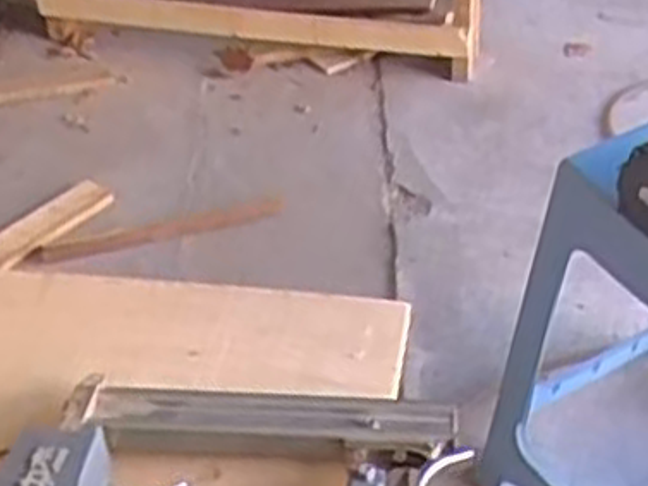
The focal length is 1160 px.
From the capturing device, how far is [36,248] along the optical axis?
1.583 m

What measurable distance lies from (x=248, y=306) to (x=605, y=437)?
75.2cm

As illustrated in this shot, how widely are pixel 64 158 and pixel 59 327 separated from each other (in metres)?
1.075

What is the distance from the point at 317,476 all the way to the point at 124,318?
16.6cm

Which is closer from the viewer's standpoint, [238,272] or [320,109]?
[238,272]

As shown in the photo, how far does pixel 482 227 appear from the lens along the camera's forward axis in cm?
154.3

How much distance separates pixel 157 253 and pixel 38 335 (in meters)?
0.869

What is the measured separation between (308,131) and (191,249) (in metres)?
0.289

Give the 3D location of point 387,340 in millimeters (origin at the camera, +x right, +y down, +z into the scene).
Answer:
(38, 57, 681)

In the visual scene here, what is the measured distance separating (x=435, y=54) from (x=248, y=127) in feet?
0.989

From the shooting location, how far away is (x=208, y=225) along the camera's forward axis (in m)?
1.595

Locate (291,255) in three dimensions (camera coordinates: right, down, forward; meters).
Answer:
(-0.042, 0.016, 1.548)

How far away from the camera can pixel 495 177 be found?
1.595 meters

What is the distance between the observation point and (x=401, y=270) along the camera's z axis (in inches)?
60.32

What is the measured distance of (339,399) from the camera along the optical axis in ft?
2.066

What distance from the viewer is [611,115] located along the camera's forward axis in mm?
1711

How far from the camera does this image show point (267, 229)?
1.581 m

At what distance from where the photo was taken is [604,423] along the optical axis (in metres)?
1.330

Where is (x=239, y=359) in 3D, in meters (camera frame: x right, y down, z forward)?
(-0.048, 0.068, 0.681)
